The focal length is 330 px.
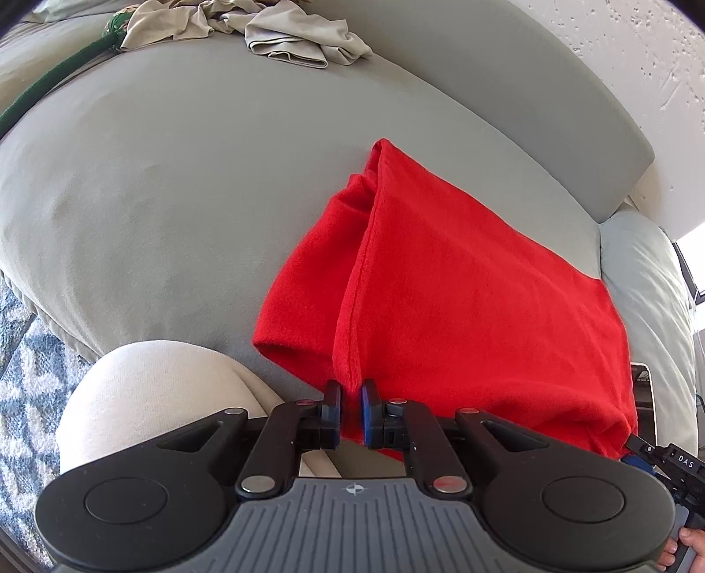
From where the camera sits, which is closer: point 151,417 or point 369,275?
point 151,417

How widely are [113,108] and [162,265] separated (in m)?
0.180

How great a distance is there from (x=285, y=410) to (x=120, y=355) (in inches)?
3.30

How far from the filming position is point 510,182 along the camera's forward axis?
0.404 metres

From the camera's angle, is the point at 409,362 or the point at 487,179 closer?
the point at 409,362

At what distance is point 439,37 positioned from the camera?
427 mm

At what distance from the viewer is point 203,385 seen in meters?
0.123

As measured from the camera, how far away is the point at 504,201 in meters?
0.368

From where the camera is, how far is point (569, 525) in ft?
0.133

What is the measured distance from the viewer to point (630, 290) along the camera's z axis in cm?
42.4

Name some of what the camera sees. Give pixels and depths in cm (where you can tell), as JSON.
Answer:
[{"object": "grey sofa seat", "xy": [176, 185], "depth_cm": 17.4}, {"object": "red garment", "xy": [463, 290], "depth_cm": 21.7}, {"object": "patterned rug", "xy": [26, 375]}]

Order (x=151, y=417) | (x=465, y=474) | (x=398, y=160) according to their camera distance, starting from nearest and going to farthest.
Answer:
(x=465, y=474) < (x=151, y=417) < (x=398, y=160)

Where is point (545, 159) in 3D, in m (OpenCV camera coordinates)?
(0.370, -0.294, 0.512)

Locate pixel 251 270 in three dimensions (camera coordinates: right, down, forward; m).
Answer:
(-0.059, -0.022, 0.177)

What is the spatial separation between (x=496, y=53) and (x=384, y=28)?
0.211 metres

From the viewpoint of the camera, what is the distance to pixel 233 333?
162mm

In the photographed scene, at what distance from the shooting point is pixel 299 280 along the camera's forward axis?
0.552ft

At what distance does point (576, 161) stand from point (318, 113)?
0.531 meters
